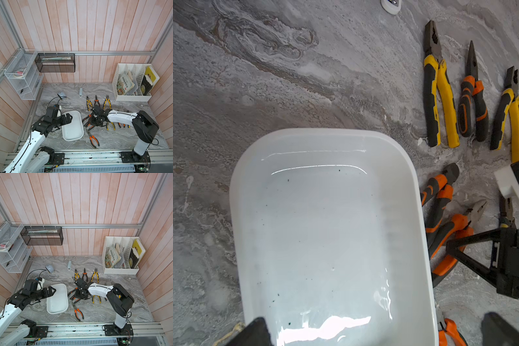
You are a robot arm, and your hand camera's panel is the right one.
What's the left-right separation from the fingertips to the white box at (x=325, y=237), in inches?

Roughly 2.1in to the left.

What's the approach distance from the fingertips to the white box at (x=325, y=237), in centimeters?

I'd say 12.9cm.

